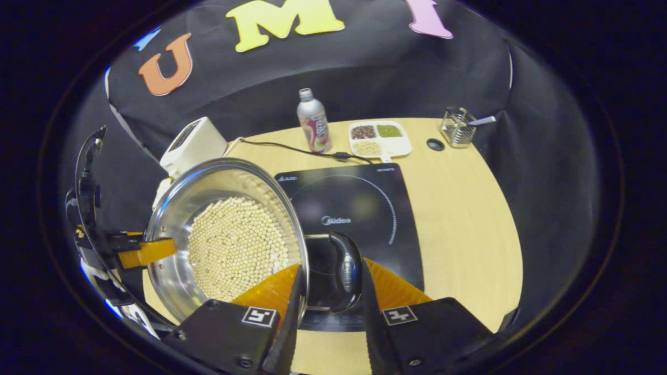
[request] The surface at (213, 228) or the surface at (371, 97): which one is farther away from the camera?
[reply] the surface at (371, 97)
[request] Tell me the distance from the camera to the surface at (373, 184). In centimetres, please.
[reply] approx. 33.2cm
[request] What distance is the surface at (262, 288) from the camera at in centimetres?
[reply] approx. 9.6cm
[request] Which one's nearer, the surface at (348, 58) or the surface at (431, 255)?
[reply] the surface at (431, 255)
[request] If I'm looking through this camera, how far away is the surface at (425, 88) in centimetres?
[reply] approx. 49.6cm
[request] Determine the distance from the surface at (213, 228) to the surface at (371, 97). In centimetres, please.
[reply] approx. 62.5cm
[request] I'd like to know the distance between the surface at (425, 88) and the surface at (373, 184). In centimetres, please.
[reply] approx. 50.0cm
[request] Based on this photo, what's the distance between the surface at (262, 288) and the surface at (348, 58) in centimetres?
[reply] approx. 63.5cm
